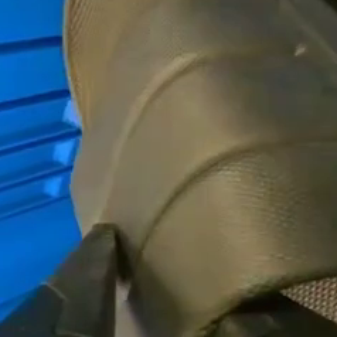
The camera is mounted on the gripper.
If I'm looking through this camera, how far away is the black slide at column 274, row 182?
Options: 15.6 cm | 7.9 cm
=> 7.9 cm
If I'm looking through this camera, how far away is the spot at column 71, row 293?
Options: 6.9 cm | 3.5 cm
=> 6.9 cm
If I'm looking through this camera, how far away is the spot at column 86, row 228?
Options: 5.5 cm | 17.5 cm | 11.9 cm | 8.1 cm
=> 11.9 cm
If I'm looking through this camera, how far away is the spot at column 237, row 261?
Options: 7.5 cm | 5.1 cm | 2.3 cm | 3.4 cm
=> 7.5 cm
If I'm looking through this camera, how far away is the spot at column 146, row 172?
Options: 9.5 cm | 5.9 cm
=> 9.5 cm
If I'm looking through this camera, how far away is the spot at column 146, row 258?
Options: 9.1 cm | 18.5 cm
=> 9.1 cm
